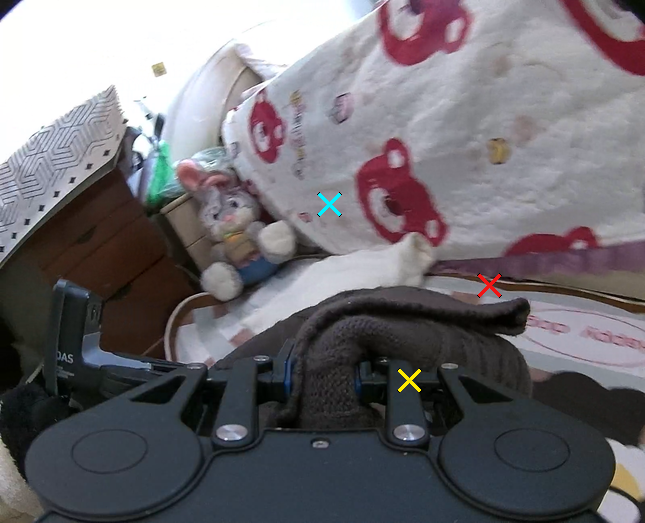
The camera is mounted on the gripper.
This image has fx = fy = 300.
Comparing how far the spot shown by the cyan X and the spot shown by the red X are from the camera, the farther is the spot shown by the cyan X.
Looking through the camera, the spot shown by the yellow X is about 0.082m away.
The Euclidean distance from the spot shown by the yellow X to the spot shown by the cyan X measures 0.759m.
